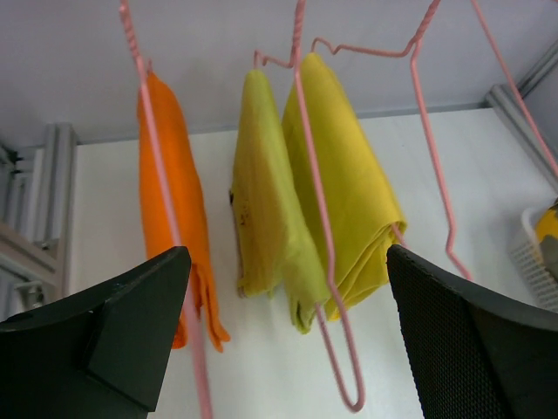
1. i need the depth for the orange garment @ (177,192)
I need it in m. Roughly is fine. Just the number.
0.31
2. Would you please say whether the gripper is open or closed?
It is open.
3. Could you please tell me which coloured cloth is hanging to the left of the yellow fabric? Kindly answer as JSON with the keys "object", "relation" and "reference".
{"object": "orange cloth", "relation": "to the left of", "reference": "yellow fabric"}
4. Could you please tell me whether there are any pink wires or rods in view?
Yes, there are.
